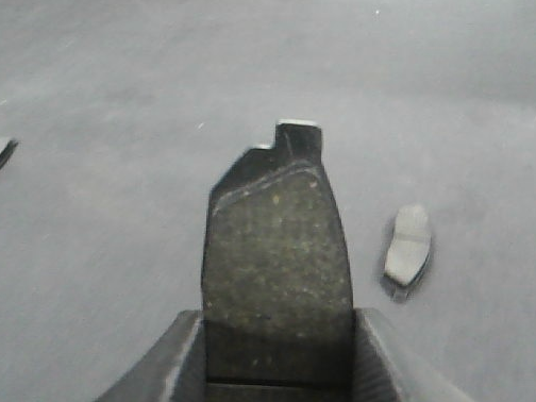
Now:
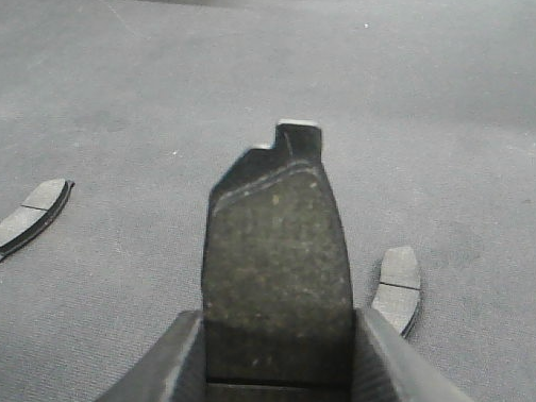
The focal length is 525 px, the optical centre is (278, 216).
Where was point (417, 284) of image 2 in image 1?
[427, 238]
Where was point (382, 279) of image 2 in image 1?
[395, 233]
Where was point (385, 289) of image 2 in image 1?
[398, 242]
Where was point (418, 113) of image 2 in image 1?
[427, 91]
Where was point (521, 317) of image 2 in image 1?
[523, 265]
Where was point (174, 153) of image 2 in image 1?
[200, 126]
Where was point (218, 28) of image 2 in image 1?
[236, 14]
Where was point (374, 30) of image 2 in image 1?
[385, 16]
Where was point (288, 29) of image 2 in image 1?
[303, 15]
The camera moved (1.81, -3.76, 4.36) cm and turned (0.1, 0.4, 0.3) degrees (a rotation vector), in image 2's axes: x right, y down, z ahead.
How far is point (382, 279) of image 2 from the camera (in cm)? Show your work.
In image 1: (395, 233)
Lens distortion: small
Corrected for the turn = (395, 233) rotated by (-0.1, -0.4, -0.3) degrees = (391, 233)
Disparity in y = 233 - 279 = -46 px
Pixels from centre = 233 - 216 = 17 px
Depth = (focal length * move down - pixels from centre * move ahead) / disparity = (525 * (-3.76) - 17 * 4.36) / (-46) = (-1974 - 74.12) / (-46) = -2048.12 / (-46) = 44.5 cm
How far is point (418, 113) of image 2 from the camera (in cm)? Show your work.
In image 1: (427, 91)
Lens distortion: small
Corrected for the turn = (427, 91) rotated by (-0.1, -0.4, -0.3) degrees = (422, 91)
Disparity in y = 91 - 113 = -22 px
Pixels from centre = 91 - 216 = -125 px
Depth = (focal length * move down - pixels from centre * move ahead) / disparity = (525 * (-3.76) - (-125) * 4.36) / (-22) = (-1974 - (-545)) / (-22) = -1429 / (-22) = 65.0 cm
